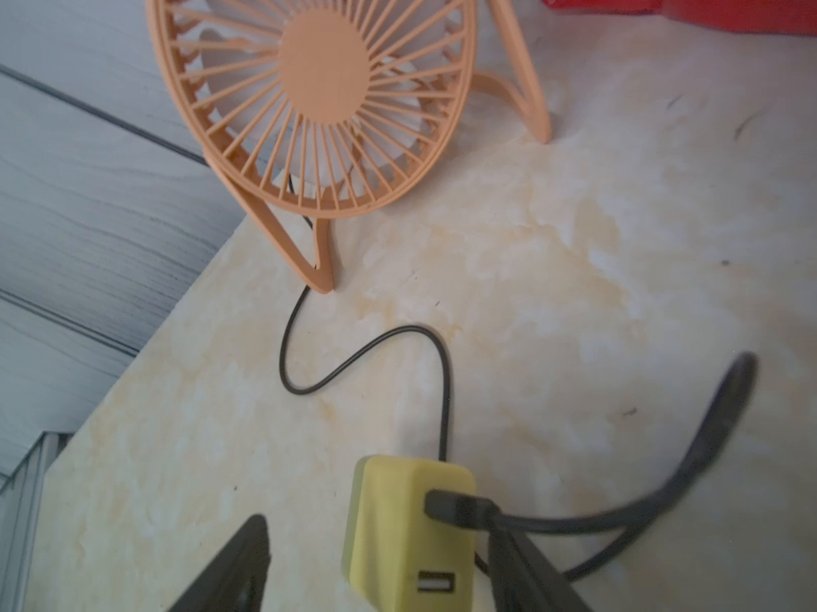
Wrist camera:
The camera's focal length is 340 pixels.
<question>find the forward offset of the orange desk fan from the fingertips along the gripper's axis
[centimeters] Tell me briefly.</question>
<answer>Approx. 9.7 centimeters.</answer>
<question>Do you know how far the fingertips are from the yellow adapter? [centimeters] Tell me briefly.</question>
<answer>approx 1.2 centimeters</answer>
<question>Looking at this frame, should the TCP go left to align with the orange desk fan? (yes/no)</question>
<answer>Yes.</answer>
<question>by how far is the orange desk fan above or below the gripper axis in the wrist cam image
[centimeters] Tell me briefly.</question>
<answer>Roughly 9.9 centimeters up.</answer>
